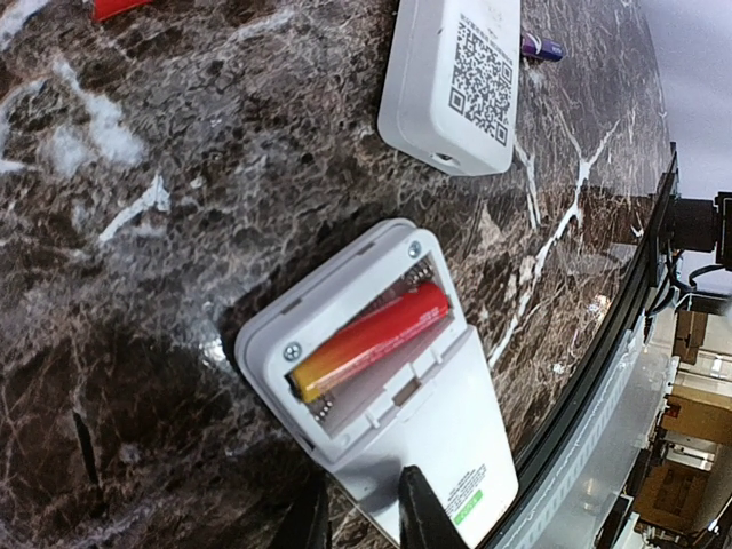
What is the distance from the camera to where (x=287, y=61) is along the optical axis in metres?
0.078

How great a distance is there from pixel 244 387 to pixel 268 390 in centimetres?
1.2

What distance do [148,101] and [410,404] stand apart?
88mm

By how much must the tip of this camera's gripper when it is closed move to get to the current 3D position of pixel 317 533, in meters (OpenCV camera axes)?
(-0.010, -0.001, -0.023)

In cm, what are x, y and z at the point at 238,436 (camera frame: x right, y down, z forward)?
(-2.7, 3.7, 8.2)

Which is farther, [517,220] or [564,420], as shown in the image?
[564,420]

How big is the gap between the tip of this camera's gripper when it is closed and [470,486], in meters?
0.046

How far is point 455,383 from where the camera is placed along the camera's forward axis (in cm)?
10.1

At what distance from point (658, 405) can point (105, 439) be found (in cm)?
87.7

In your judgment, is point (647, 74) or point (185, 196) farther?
point (647, 74)

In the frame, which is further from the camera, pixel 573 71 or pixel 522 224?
pixel 573 71

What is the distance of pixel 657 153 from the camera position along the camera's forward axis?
0.341 meters

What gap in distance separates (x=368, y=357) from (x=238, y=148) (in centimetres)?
5.1

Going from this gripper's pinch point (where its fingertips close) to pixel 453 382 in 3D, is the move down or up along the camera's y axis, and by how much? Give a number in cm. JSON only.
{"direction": "up", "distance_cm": 2.6}

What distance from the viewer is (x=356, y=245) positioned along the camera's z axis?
0.090 m

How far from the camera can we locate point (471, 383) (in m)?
0.106

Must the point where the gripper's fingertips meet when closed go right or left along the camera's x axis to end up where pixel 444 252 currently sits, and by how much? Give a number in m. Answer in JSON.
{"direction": "right", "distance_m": 0.024}

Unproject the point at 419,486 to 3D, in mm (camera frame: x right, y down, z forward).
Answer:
(14, 47, 79)

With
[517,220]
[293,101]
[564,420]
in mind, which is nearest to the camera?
[293,101]

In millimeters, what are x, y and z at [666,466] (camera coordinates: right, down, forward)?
(3294, 2018, 2916)

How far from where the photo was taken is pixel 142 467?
0.068 m

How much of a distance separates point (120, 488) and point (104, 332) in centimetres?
3.6

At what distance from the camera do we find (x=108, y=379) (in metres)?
0.064

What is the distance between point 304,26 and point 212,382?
8.3 cm

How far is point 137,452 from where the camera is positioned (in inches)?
2.67

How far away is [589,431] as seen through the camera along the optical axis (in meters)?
0.245

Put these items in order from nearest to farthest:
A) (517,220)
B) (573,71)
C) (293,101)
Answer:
(293,101) → (517,220) → (573,71)
